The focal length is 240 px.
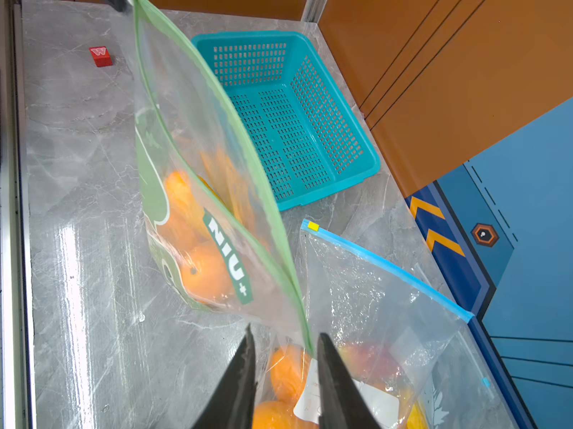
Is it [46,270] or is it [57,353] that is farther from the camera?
[46,270]

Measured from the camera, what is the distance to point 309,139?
56.4 cm

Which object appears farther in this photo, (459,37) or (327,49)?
(327,49)

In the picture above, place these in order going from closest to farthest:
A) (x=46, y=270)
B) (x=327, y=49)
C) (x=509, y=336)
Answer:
(x=46, y=270), (x=509, y=336), (x=327, y=49)

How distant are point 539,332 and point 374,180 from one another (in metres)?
0.396

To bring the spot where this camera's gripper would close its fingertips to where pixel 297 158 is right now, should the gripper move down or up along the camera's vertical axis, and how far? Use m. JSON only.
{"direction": "up", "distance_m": 0.166}

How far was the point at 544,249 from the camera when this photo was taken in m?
0.403

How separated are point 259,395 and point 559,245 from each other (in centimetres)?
52.1

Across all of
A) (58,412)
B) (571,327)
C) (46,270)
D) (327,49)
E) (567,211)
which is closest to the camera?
(58,412)

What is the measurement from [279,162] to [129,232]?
0.301 metres

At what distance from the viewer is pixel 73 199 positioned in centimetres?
38.3

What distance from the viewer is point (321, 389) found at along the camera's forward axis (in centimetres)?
8.4

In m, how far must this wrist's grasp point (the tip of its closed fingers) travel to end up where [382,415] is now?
0.281

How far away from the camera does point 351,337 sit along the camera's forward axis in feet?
0.989

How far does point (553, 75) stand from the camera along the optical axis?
346mm

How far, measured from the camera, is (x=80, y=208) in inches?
14.98

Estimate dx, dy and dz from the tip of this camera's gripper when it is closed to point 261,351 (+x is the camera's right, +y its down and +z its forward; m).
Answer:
(-0.040, 0.155, 0.291)

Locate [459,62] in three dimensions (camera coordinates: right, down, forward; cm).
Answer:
(32.5, -26.6, 44.6)

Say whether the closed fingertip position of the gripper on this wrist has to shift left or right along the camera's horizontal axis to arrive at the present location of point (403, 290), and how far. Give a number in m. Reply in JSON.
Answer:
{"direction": "right", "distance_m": 0.156}

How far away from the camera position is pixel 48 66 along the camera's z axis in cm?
44.3

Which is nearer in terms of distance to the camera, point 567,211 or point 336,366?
point 336,366

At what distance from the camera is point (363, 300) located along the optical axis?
31.2 centimetres

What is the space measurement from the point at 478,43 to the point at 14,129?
79.6cm

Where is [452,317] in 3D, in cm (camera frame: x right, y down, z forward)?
(23.0, 13.3, 33.6)

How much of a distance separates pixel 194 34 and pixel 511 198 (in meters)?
0.745

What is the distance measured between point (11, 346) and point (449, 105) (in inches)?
30.96

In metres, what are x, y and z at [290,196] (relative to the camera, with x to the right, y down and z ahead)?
(0.009, -0.036, 0.499)
